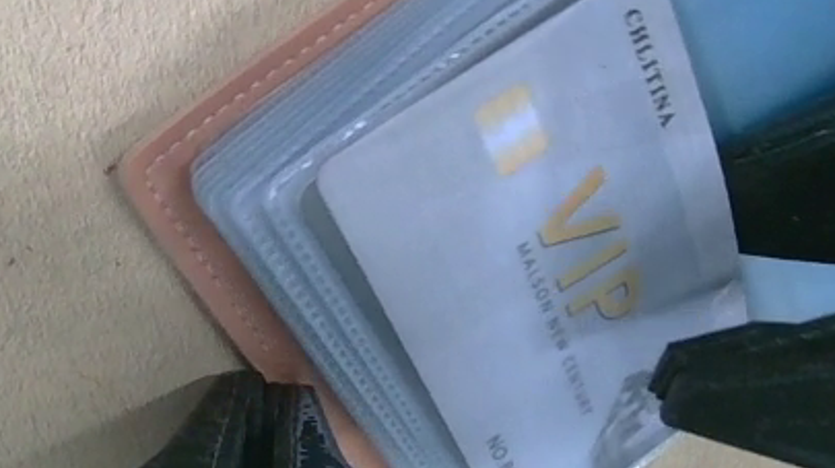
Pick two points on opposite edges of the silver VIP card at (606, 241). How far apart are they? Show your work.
True size ≈ 5.4 cm
Edge pixels: (406, 351), (723, 178)
Size in pixels = √((723 - 406)² + (351 - 178)²) = 361 px
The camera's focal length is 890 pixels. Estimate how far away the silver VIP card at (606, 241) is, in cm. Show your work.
Distance from the camera = focal length × true size / size in pixels = 890 × 5.4 / 361 = 13.3 cm
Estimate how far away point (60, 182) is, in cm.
12.9
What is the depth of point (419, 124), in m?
0.114
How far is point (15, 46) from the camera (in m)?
0.120
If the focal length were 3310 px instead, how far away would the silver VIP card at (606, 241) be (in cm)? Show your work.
Distance from the camera = focal length × true size / size in pixels = 3310 × 5.4 / 361 = 49.5 cm
